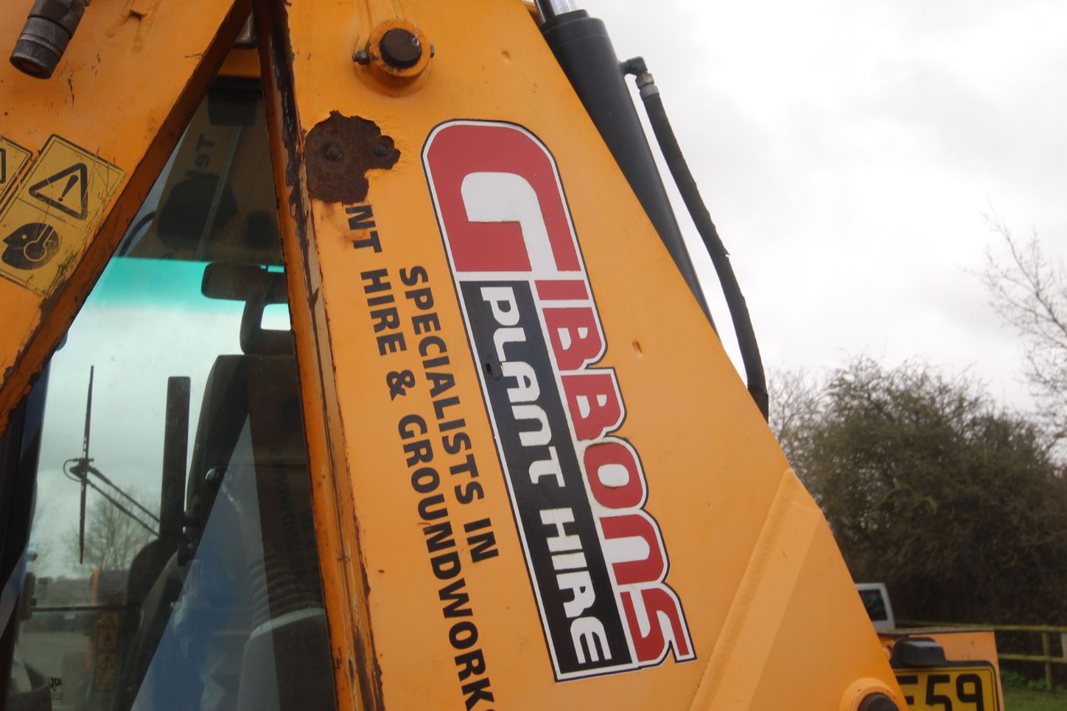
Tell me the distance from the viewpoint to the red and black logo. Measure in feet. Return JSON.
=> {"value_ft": 4.1}
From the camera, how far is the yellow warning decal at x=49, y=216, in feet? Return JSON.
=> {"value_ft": 3.7}
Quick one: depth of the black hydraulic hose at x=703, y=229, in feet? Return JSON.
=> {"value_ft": 5.3}
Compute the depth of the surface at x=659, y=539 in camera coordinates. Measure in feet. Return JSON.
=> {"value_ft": 4.1}
